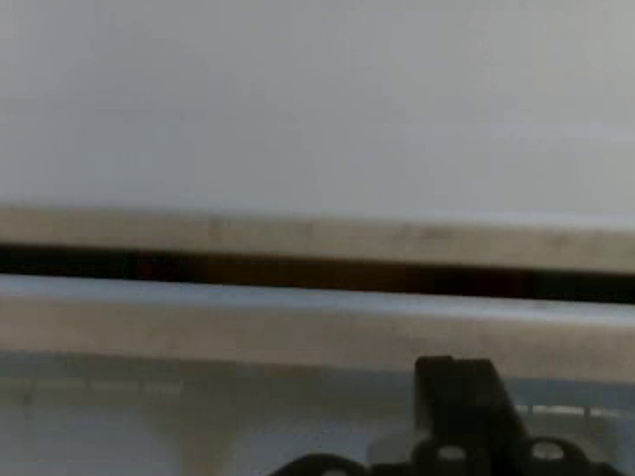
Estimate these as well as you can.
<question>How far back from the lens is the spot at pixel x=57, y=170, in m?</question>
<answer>The depth is 0.196 m.</answer>
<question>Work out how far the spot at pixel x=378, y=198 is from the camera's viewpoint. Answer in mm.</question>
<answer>It's about 195 mm away.</answer>
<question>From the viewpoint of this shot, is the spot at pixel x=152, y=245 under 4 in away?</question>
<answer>no</answer>
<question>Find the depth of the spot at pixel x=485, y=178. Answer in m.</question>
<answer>0.197 m or so.</answer>
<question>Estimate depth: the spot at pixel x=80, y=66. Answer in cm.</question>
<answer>The camera is 20.6 cm from the spot at pixel x=80, y=66.</answer>
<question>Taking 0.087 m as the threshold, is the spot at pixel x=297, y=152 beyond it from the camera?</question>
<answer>yes</answer>
